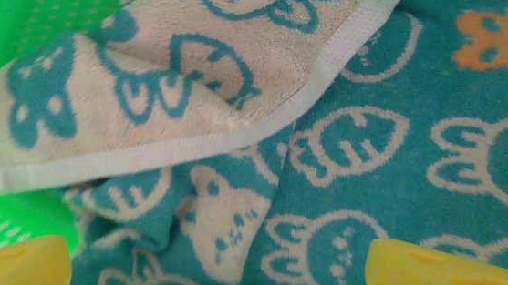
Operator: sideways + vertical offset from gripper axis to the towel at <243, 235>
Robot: 0.013 m right; 0.058 m down
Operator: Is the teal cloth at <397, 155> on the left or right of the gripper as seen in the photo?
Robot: right
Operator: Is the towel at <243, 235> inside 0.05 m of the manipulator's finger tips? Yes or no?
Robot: no
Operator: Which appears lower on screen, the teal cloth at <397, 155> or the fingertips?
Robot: the fingertips
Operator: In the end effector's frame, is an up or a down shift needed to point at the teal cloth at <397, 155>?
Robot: down
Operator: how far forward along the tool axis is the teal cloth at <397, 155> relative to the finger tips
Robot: approx. 0.090 m
